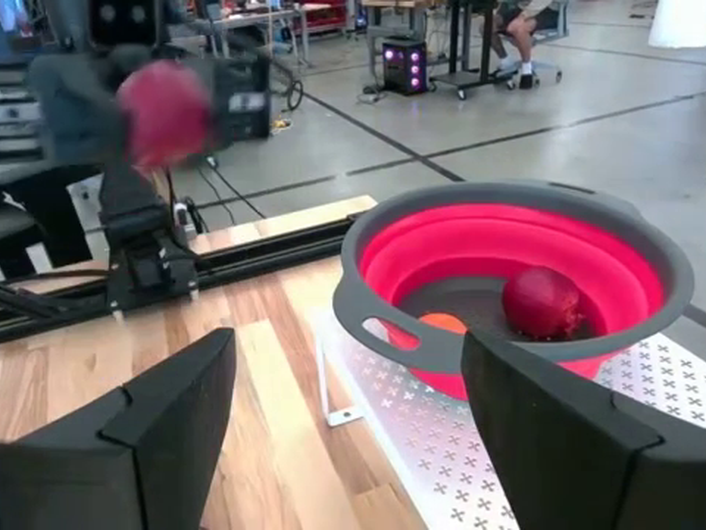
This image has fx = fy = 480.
the lifted plum at pixel (x=162, y=112) L/R of the jaws - left
the bowl at pixel (x=524, y=265) L/R of the jaws - right
forward reach from the jaw tips to the bowl at pixel (x=524, y=265) - 0.256 m
approach-axis distance from the gripper tips to the lifted plum at pixel (x=162, y=112) - 0.167 m
